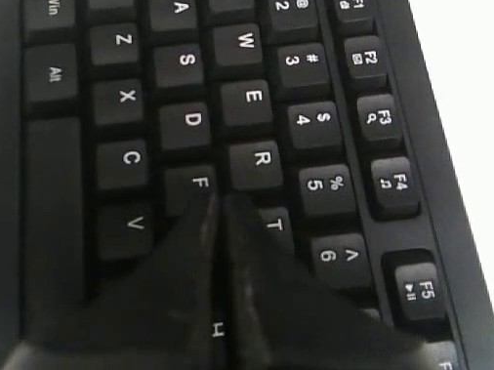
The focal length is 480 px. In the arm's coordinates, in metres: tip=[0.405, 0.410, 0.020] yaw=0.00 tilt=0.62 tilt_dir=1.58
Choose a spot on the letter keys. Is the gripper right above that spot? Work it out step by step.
Letter keys: at (186, 119)
Spot straight below the gripper: (219, 252)
Error right in the image ≈ -0.010 m
Error up in the image ≈ 0.037 m
Image right, in the arm's axes = (cos(yaw), sin(yaw)) = (cos(0.00), sin(0.00)) = (1.000, 0.000)
Image up, in the arm's axes = (-sin(yaw), cos(yaw)) = (0.000, 1.000)
Move = error right × image right + error up × image up = -0.010 × (1.000, 0.000) + 0.037 × (0.000, 1.000) = (-0.010, 0.037) m
Goal = tip + move = (0.405, 0.410) + (-0.010, 0.037) = (0.395, 0.447) m
Distance to move = √((-0.010)² + 0.037²) = 0.038 m
Lined up (within 0.02 m)? 0.038 ≥ 0.02, so no
